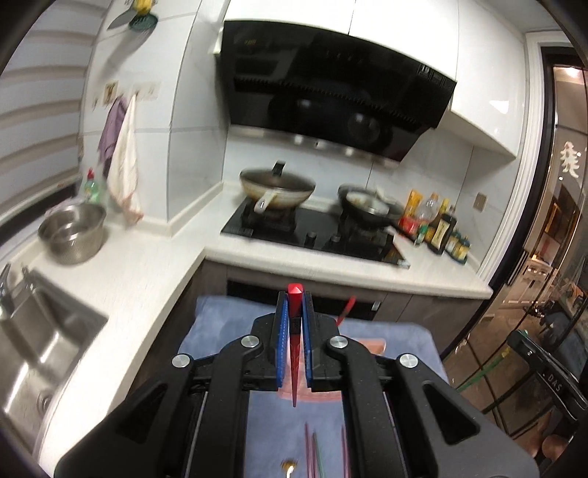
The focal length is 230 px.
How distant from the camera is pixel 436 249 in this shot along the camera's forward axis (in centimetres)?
101.5

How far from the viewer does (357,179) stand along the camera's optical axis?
116.4 centimetres

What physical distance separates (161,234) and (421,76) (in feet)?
3.557

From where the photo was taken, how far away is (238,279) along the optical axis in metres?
0.765

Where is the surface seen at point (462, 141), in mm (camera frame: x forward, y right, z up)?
(1006, 1032, 599)

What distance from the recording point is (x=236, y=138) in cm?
108.2

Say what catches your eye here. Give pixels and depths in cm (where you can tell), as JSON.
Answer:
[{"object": "red tapered chopstick", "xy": [294, 353]}, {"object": "blue fleecy mat", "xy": [220, 324], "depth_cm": 51.3}, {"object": "gold metal spoon", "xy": [288, 471]}, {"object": "pink plastic utensil basket", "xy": [370, 346]}]

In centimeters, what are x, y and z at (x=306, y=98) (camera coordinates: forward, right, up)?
(82.7, 5.1, 59.5)

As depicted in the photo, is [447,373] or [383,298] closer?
[383,298]

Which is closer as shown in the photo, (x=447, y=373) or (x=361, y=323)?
(x=361, y=323)

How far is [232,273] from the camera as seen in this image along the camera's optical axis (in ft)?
2.475

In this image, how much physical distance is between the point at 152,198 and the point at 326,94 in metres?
0.781

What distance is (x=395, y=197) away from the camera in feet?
3.941

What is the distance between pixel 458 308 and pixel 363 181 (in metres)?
0.838

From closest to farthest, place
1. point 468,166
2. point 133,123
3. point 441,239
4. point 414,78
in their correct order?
point 133,123
point 414,78
point 441,239
point 468,166

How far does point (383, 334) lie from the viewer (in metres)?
0.578

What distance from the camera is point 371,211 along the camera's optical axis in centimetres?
84.8

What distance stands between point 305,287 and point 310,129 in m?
0.710
